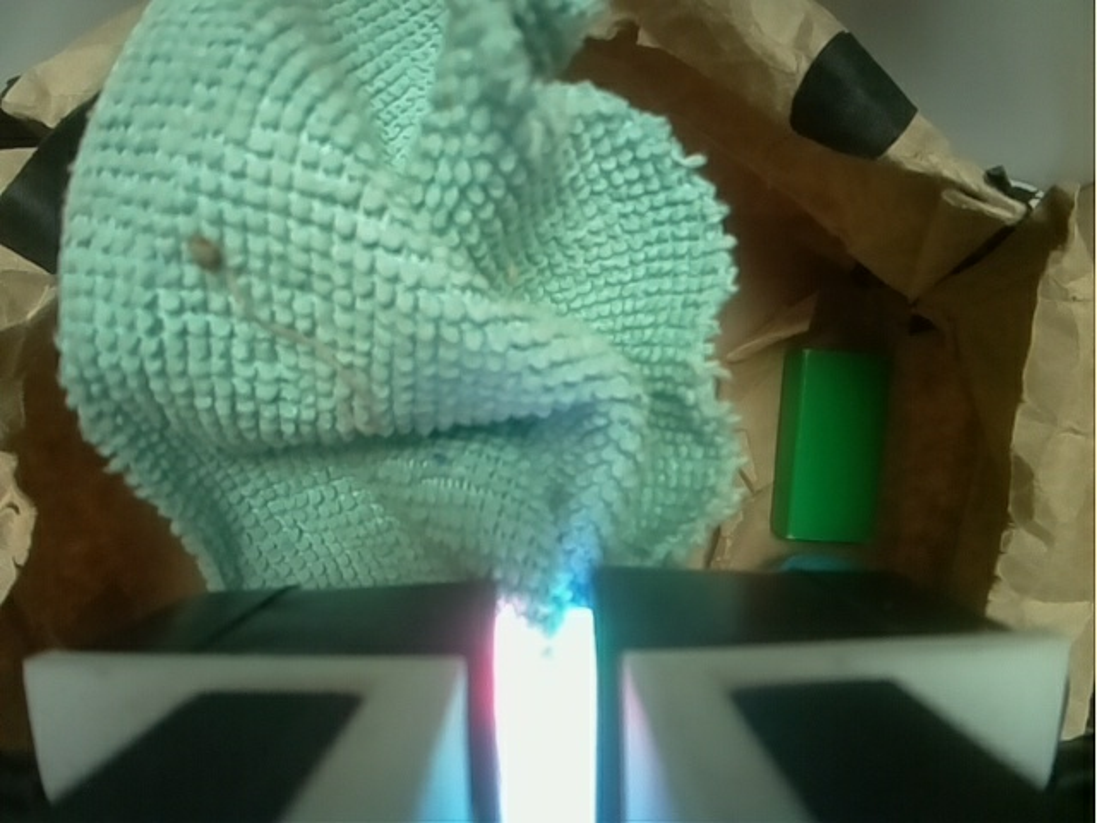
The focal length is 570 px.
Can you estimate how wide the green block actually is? 1.3 inches
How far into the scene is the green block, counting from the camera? 7.1 inches
